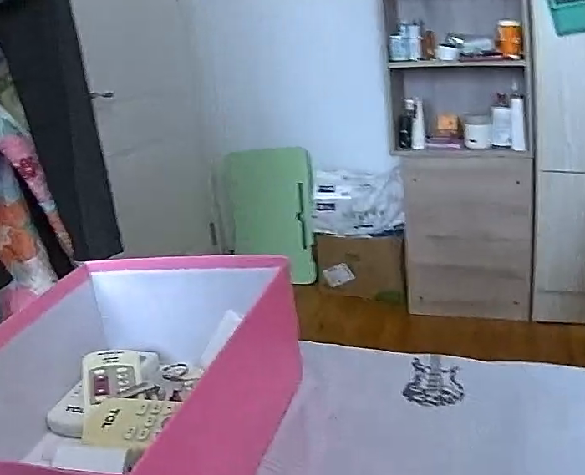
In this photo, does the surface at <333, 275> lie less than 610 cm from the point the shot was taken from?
Yes

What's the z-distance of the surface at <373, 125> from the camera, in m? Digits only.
2.406

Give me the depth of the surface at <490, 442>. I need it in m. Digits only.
0.415

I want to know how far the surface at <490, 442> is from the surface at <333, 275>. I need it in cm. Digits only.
209.0

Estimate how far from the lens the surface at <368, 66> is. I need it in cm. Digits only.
233.1

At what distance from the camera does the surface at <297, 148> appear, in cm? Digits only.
255.8

